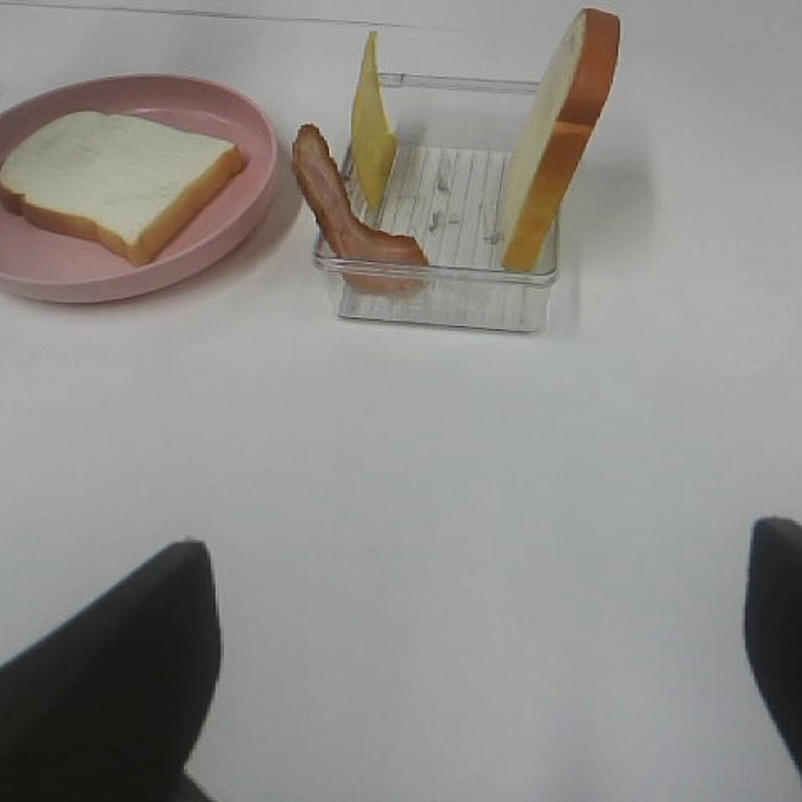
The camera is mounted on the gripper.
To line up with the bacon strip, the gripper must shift left.
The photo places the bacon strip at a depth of 46.1 cm.
